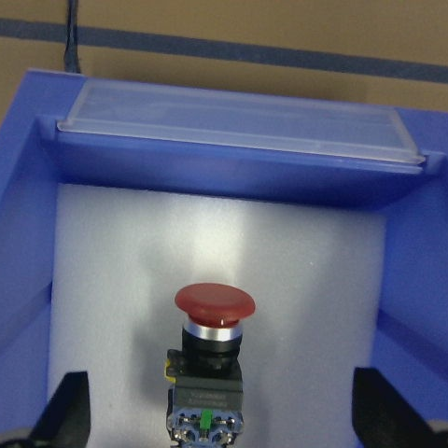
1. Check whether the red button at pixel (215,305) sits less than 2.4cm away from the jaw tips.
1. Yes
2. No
2
